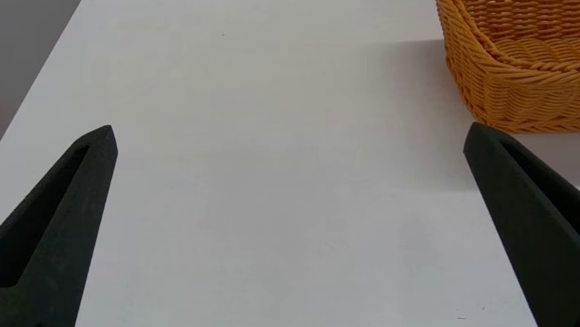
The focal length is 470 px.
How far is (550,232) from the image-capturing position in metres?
0.091

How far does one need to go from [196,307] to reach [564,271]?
0.244 metres

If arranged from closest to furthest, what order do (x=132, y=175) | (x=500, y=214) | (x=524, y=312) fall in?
(x=500, y=214) < (x=524, y=312) < (x=132, y=175)

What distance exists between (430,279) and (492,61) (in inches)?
6.47

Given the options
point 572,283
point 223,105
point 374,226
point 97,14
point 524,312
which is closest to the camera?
point 572,283

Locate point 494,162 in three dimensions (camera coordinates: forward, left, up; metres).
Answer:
(0.113, -0.048, 0.000)

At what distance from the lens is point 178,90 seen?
44.7 centimetres

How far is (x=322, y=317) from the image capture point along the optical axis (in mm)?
291

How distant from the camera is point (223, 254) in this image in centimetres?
32.1

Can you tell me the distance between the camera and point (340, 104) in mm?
434

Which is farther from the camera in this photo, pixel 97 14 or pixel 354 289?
pixel 97 14

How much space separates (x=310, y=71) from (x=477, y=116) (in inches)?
6.34

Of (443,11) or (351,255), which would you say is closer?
(351,255)

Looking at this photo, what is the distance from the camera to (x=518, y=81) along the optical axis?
34.4 centimetres

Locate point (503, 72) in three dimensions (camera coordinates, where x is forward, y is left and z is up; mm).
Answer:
(343, -153, 65)

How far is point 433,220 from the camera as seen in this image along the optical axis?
0.342 metres

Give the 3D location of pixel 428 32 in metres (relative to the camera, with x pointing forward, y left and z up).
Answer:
(0.517, -0.151, 0.143)

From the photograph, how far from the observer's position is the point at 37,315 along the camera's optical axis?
2.84 inches

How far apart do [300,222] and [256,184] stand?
50mm

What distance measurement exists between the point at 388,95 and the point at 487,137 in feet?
1.092

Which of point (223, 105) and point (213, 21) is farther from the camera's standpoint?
point (213, 21)

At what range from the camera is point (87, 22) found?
53.9 cm

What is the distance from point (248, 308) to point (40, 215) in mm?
224
